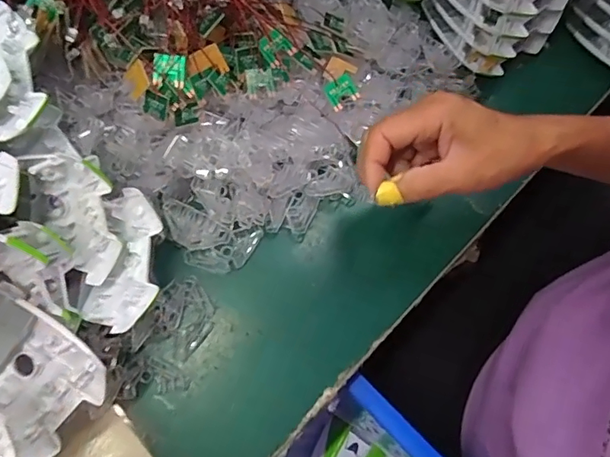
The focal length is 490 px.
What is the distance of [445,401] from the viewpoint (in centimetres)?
61.9

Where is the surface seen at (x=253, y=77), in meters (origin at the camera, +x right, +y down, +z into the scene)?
(-0.044, -0.130, 0.405)

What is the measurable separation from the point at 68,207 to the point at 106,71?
0.409 ft

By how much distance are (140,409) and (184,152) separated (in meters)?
0.20

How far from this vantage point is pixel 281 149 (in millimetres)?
405

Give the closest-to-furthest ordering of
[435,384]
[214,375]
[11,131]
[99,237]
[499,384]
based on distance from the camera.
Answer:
[11,131]
[99,237]
[214,375]
[499,384]
[435,384]

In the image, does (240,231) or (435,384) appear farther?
(435,384)

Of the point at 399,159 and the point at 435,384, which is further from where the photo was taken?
the point at 435,384

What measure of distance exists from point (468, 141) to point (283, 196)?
0.17m

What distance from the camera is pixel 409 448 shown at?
43.8 cm

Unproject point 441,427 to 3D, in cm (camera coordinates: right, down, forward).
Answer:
(16.3, 23.7, 61.9)

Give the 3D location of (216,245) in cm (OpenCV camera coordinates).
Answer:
(-7.4, 1.3, 40.9)

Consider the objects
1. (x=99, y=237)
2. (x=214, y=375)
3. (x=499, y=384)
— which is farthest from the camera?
(x=499, y=384)

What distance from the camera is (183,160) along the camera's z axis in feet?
1.30

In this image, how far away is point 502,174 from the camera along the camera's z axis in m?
0.31

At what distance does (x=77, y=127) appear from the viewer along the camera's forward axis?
1.279 feet

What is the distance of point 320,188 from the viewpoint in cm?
41.6

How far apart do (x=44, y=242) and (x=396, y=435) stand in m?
0.33

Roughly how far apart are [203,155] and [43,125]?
126 millimetres

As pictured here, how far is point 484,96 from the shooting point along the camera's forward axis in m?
0.47

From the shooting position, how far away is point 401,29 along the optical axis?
0.46 metres

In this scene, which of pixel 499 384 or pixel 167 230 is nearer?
pixel 167 230

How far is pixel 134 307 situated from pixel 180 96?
0.17 m
